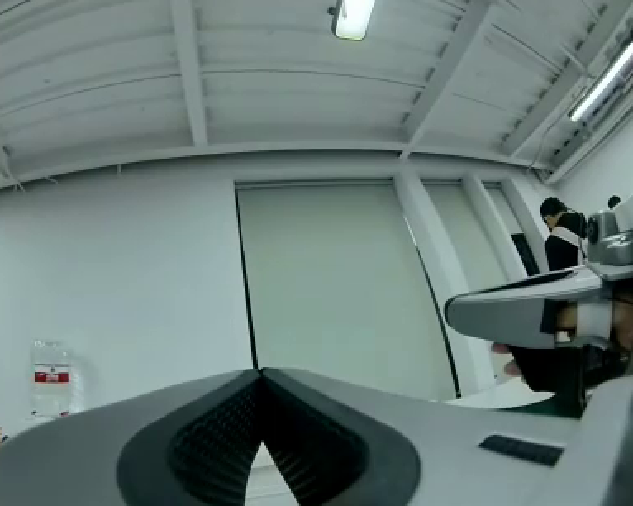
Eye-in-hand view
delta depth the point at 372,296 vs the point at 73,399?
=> My estimate is 3.3 ft.
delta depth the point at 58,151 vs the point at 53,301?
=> My estimate is 0.7 ft.
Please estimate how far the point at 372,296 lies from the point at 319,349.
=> About 1.9 ft, straight-line.
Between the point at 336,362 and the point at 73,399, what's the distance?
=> Roughly 5.4 ft.
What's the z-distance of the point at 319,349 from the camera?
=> Around 5.2 ft.
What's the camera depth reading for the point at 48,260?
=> It's 3.7 ft away.
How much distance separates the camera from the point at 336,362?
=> About 5.2 ft from the camera.
